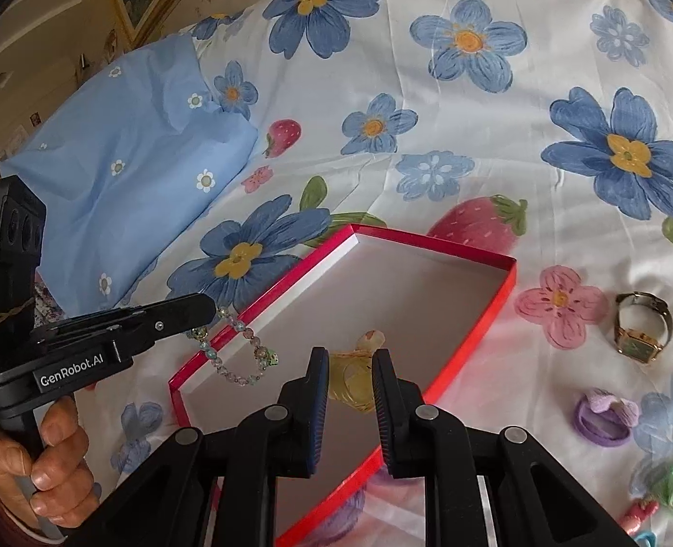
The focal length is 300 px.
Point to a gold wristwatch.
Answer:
(642,334)

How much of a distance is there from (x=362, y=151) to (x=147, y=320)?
0.445 meters

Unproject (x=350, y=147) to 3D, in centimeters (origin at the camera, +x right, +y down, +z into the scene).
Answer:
(2.5, -22.6, 49.7)

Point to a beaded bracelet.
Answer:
[238,358]

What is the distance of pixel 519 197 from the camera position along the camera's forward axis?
0.936ft

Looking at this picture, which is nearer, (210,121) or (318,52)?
(318,52)

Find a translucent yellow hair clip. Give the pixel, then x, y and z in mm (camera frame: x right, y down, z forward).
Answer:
[353, 380], at (7, 46, 121)

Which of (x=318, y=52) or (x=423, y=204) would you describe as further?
(x=318, y=52)

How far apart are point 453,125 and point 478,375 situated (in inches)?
15.32

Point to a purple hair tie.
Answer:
(603, 414)

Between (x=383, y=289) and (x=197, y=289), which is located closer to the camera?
(x=383, y=289)

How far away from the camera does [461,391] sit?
0.179m

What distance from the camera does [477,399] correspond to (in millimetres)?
170

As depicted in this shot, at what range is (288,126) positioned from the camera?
600 millimetres

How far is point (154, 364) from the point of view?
31.5 cm

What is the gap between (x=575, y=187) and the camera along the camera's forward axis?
257 millimetres

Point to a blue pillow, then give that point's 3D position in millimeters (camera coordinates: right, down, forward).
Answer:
(115, 161), at (-594, -301, 586)

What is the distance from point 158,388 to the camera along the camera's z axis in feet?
0.917

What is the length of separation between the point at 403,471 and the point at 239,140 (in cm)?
72.8

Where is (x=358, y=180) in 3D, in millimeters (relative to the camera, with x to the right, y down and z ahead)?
(33, -143, 440)

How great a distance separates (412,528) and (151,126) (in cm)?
93.9

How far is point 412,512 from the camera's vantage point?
0.126 metres
